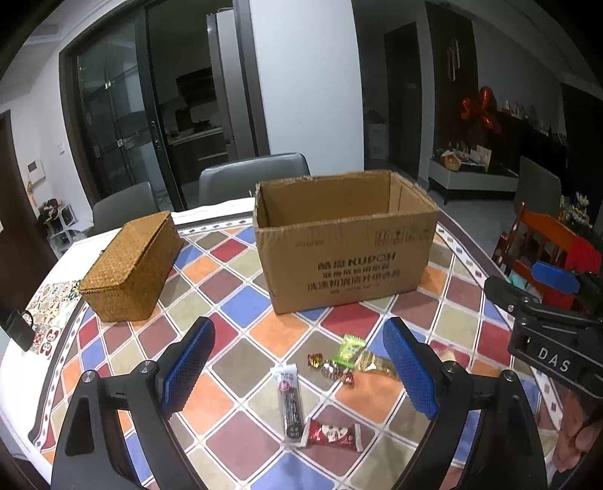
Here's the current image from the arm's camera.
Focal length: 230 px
how far away is pixel (357, 102) from the camera in this shot
A) 246.8 centimetres
B) 23.3 centimetres
C) 112.4 centimetres
D) 51.2 centimetres
C
Give me the depth of pixel (369, 244).
A) 26.3 centimetres
B) 40.7 centimetres
A
Report the depth value at pixel (201, 401).
A) 12.0 centimetres
B) 44.8 centimetres
C) 23.2 centimetres
C
